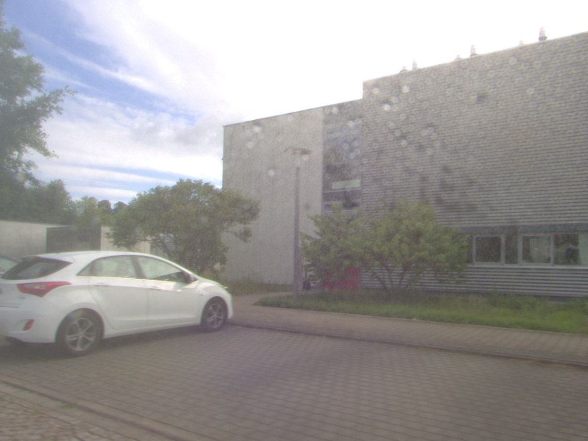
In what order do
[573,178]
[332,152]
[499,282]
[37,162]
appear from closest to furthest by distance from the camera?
[573,178] < [499,282] < [37,162] < [332,152]

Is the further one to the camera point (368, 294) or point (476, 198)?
point (476, 198)

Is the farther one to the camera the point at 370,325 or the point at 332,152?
the point at 332,152

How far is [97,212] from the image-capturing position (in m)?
73.5

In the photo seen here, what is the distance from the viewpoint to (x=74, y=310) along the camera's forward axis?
21.8 feet

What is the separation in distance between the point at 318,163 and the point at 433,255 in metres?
9.63

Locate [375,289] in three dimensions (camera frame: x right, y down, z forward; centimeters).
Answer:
(282, 228, 1602)

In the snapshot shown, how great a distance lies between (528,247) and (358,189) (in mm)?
7711

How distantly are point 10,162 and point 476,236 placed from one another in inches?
681

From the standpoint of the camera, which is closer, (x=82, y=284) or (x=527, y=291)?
(x=82, y=284)

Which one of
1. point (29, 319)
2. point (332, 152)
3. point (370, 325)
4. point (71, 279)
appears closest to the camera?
point (29, 319)

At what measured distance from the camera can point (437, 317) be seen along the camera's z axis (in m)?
10.0

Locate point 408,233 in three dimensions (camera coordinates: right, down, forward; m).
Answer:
(3.08, 0.35, 12.40)

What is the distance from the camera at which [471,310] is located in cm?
1179

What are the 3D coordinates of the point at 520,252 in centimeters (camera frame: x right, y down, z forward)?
(784, 106, 1587)

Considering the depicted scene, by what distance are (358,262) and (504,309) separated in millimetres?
3870

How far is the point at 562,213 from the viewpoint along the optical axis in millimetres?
15144

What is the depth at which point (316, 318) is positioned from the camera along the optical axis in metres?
10.4

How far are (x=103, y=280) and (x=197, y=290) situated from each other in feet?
6.07

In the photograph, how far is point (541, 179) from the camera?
1561cm

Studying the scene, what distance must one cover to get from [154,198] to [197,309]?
27.3ft

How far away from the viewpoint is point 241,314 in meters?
10.8

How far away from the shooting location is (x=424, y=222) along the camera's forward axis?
1355 centimetres
